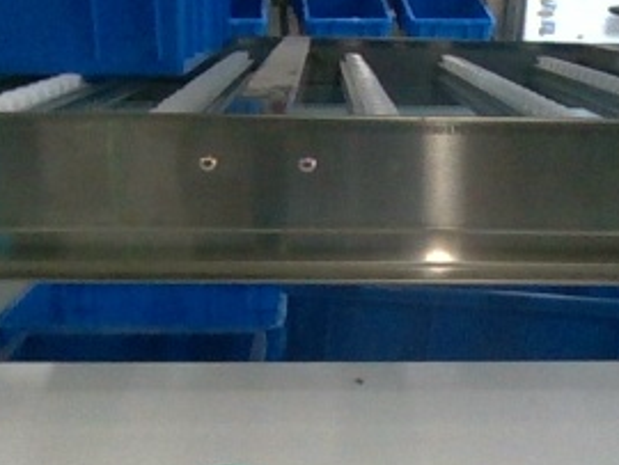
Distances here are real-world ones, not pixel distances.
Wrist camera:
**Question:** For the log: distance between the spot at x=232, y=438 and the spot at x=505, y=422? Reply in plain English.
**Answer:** Around 168 mm, point to point.

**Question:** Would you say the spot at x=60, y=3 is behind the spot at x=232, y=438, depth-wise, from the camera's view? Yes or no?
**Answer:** yes

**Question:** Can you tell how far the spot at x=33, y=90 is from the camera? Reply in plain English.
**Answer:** That's 876 mm.

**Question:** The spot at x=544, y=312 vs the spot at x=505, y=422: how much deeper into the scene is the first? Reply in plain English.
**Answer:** The spot at x=544, y=312 is farther by 328 mm.

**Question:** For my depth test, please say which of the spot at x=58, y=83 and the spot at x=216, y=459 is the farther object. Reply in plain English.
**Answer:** Farther: the spot at x=58, y=83

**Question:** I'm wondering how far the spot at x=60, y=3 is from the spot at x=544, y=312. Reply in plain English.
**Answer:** approx 591 mm

